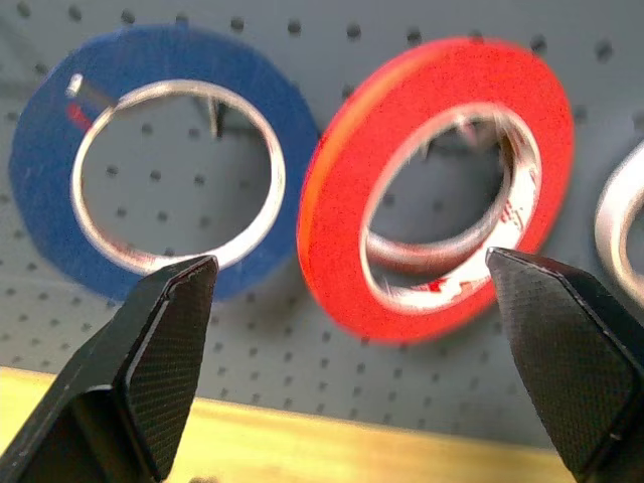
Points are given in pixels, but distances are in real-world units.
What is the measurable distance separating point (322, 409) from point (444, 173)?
7.49 inches

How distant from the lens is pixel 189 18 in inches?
6.59

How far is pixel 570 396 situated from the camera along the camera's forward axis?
0.07 metres

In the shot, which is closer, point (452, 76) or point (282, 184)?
point (452, 76)

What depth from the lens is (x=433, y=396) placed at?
264 millimetres

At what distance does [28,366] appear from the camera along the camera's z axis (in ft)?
0.98

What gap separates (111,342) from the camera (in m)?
0.06

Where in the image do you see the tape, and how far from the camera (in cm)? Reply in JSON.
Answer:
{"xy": [435, 185], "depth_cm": 18.7}

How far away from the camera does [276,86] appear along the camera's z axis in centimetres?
14.4

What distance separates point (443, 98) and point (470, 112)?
0.01 m

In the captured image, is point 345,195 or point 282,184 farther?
point 282,184

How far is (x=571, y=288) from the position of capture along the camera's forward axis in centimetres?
7.3

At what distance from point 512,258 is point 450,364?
0.18m

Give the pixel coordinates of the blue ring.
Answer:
[161, 167]

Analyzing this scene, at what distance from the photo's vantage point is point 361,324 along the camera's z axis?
161 mm

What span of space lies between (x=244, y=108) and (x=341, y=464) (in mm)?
229

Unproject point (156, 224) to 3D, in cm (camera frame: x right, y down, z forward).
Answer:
(-8.5, -0.9, 21.2)

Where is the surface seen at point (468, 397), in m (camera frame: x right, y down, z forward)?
(0.102, 0.104, 0.262)

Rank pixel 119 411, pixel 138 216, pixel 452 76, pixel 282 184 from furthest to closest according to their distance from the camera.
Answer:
pixel 138 216
pixel 282 184
pixel 452 76
pixel 119 411
